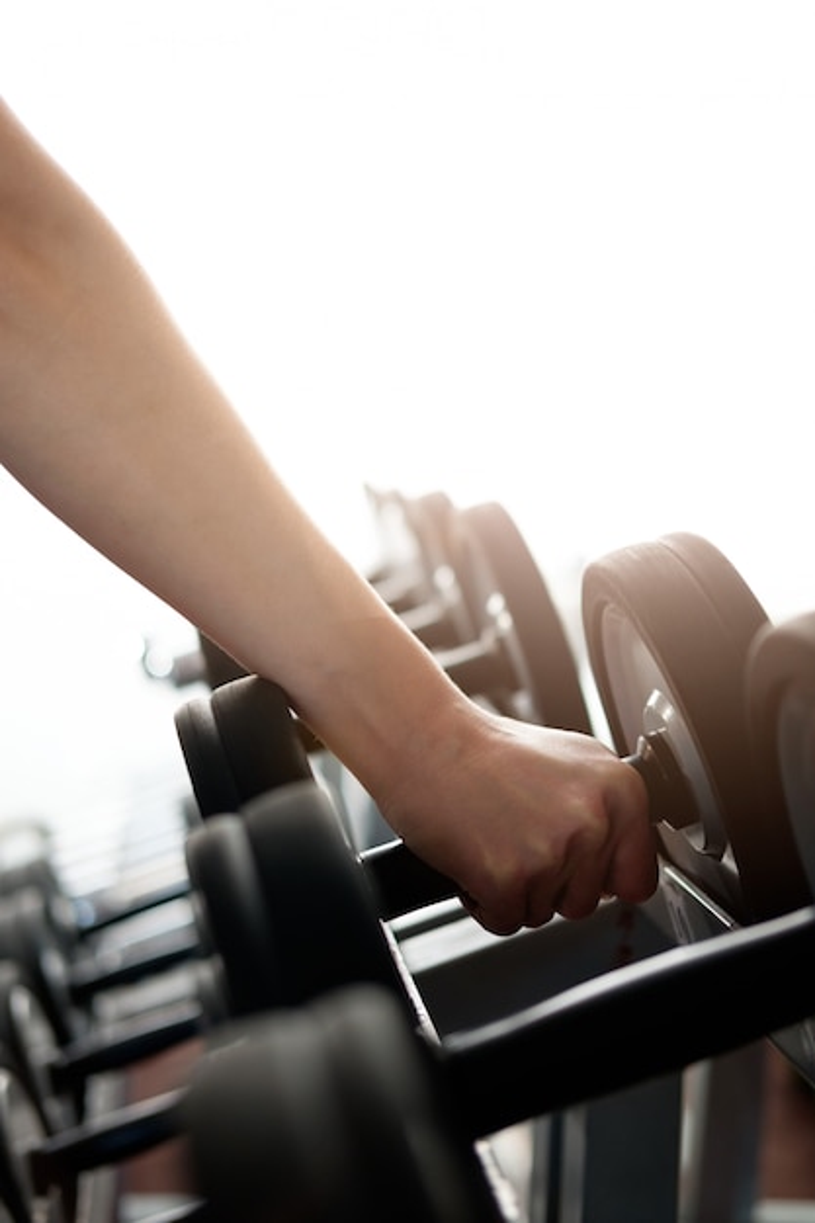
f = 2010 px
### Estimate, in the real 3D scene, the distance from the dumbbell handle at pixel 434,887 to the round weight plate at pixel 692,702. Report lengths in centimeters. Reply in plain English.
Around 14.1 cm.

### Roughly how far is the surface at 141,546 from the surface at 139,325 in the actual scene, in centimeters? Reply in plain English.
~9.9 cm

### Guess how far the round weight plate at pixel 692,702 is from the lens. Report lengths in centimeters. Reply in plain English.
The round weight plate at pixel 692,702 sits about 85.4 cm away.

